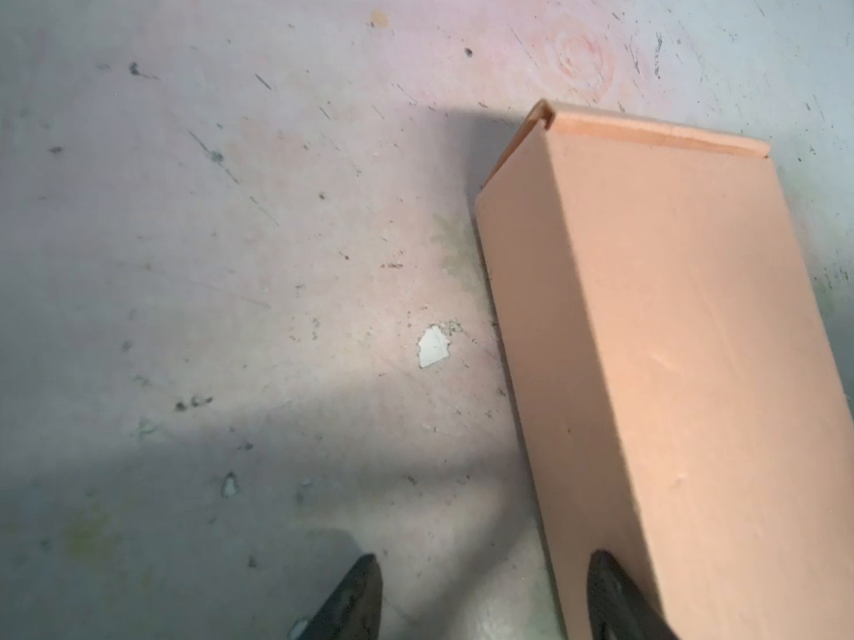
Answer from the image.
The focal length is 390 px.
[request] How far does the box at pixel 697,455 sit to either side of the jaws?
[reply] right by 57mm
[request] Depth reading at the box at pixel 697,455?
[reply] about 99mm
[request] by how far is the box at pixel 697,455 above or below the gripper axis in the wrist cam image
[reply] up by 20mm
